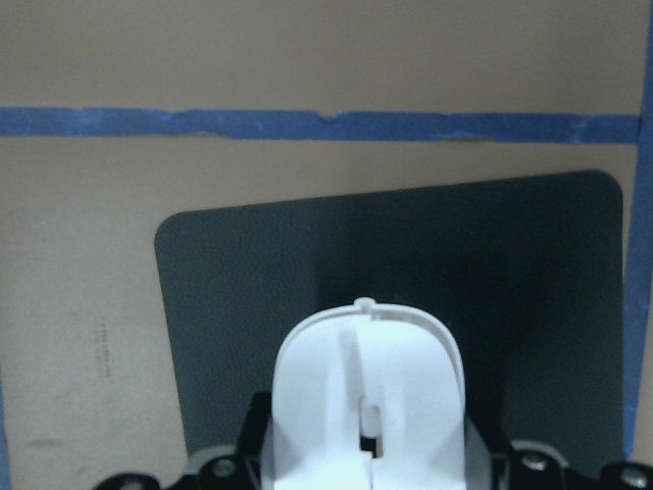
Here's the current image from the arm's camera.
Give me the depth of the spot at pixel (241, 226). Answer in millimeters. It's about 168 millimeters away.
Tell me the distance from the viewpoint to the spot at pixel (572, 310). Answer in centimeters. Around 17.2 centimeters.
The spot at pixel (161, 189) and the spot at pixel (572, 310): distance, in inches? They're about 6.1 inches apart.
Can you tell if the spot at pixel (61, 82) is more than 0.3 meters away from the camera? nope
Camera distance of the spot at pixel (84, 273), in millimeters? Looks like 171 millimeters.
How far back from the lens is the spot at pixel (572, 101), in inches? The camera is 6.4 inches from the spot at pixel (572, 101).
